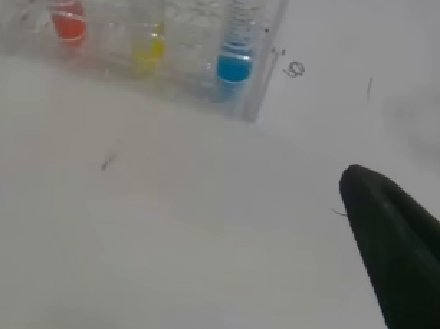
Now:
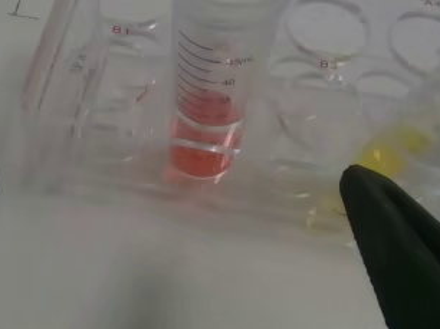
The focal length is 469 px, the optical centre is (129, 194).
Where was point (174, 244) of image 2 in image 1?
[54, 81]
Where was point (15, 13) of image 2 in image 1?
out of view
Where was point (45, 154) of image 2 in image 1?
[5, 39]
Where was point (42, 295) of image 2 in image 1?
out of view
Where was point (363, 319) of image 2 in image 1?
[132, 117]
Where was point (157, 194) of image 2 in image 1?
[53, 59]
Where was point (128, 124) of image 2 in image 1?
[48, 28]
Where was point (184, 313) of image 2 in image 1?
[49, 108]
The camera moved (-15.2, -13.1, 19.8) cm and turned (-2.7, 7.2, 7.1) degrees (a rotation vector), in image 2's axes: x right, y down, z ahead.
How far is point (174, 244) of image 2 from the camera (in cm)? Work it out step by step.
Match in image 1: (54, 81)
Lens distortion: small
With the camera's turn undone = (54, 81) rotated by (2.7, -7.2, -7.1) degrees = (-25, 68)
Parallax in x = -25 - 174 = -199 px
Pixels from centre = -25 - 129 = -154 px
Depth = (focal length × move right - pixels from centre × move ahead) / parallax = (469 × (-15.2) - (-154) × 19.8) / (-199) = (-7128.8 - (-3049.2)) / (-199) = -4079.6 / (-199) = 20.5 cm
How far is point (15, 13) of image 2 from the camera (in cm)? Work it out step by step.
Match in image 1: out of view, so can't triangulate
Depth by eye ≈ 25.9 cm
